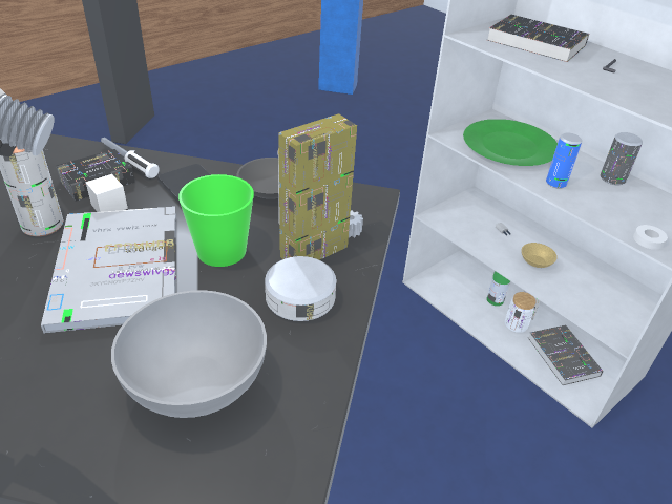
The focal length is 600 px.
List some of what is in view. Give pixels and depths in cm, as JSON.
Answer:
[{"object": "cup", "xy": [218, 230], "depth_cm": 72.4}, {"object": "bowl", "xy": [189, 353], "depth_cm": 65.4}, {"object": "screwdriver", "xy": [135, 160], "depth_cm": 91.8}, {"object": "book", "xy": [110, 267], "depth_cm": 74.3}]

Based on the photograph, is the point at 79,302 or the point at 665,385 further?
the point at 665,385

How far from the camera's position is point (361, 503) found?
1.46m

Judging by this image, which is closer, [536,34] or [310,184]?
[310,184]

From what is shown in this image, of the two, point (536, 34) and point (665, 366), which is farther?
point (665, 366)

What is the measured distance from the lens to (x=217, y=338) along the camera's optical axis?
662 millimetres

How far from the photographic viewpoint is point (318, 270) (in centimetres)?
72.5

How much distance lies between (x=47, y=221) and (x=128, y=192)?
0.13 metres

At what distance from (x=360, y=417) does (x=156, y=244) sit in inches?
40.64

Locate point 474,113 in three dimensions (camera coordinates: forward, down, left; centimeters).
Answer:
(181.6, -41.8, -41.8)

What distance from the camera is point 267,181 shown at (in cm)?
92.7

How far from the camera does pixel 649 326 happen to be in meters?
1.41

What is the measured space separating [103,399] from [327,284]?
27.0cm

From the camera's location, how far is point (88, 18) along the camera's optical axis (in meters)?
2.37

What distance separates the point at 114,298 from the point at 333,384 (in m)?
0.28

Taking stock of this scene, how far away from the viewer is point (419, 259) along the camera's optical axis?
6.788ft

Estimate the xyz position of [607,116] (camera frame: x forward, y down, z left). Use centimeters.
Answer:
(158.9, -36.0, -71.8)

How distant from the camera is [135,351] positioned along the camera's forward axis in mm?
622
